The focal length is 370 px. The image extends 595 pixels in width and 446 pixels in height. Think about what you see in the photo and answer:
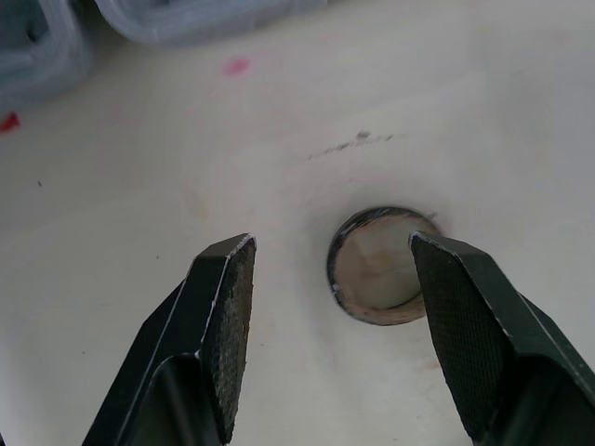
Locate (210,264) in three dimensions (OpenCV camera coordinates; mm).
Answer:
(-17, 8, 73)

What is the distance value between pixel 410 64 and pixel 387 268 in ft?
0.22

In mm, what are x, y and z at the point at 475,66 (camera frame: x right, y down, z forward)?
(59, -52, 120)

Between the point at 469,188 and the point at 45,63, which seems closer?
the point at 45,63

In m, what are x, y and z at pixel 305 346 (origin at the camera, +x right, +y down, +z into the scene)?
(0.003, 0.042, 0.123)

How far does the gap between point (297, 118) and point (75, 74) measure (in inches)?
2.67

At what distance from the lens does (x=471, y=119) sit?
0.399ft

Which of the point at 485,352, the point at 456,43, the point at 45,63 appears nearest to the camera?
the point at 485,352

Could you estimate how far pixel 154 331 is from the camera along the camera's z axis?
2.47 inches

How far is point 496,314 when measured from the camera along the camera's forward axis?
61 mm

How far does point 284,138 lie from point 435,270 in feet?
0.21

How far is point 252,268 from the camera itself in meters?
0.12

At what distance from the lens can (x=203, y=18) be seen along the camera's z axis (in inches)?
3.97

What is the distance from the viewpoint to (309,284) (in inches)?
4.85

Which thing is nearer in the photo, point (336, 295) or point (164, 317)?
point (164, 317)

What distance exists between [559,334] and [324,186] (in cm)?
7.8

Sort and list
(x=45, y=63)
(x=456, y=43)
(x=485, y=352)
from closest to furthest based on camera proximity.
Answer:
(x=485, y=352), (x=45, y=63), (x=456, y=43)

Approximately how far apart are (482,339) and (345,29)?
3.92 inches

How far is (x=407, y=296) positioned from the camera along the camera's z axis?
0.12m

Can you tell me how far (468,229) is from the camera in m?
0.12

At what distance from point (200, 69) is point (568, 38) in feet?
0.40

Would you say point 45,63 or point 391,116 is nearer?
point 45,63

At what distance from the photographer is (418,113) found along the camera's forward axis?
0.12 m
